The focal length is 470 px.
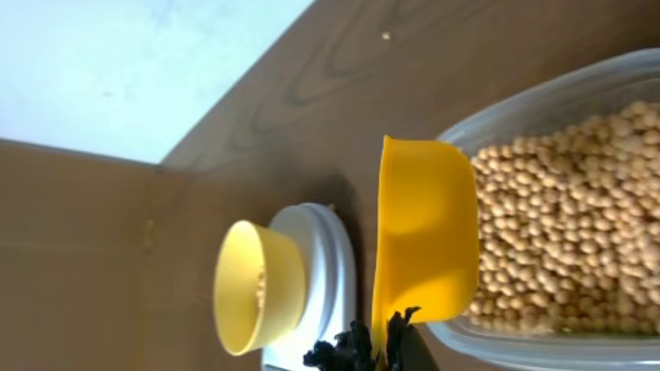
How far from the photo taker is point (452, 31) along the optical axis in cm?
36.2

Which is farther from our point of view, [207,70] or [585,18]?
[207,70]

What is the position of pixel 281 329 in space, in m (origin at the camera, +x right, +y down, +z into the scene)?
(-0.040, 0.122, 0.398)

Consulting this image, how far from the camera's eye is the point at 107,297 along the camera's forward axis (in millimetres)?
1081

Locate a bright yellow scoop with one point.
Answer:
(426, 238)

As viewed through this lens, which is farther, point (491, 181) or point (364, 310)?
point (364, 310)

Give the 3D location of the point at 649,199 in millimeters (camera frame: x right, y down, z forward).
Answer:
(131, 6, 181)

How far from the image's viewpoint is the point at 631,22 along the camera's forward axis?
24.2cm

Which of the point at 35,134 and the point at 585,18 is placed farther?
the point at 35,134

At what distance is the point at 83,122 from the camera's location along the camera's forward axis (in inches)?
38.02

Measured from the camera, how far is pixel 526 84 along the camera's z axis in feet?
0.969

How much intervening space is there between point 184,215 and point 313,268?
588mm

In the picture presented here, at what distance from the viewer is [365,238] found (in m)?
0.418

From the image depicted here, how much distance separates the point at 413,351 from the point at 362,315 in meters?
0.337

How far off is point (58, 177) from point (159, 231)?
0.836ft

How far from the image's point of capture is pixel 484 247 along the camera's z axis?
0.776 ft

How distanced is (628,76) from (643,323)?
0.318 ft

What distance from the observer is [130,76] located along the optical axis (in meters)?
0.777
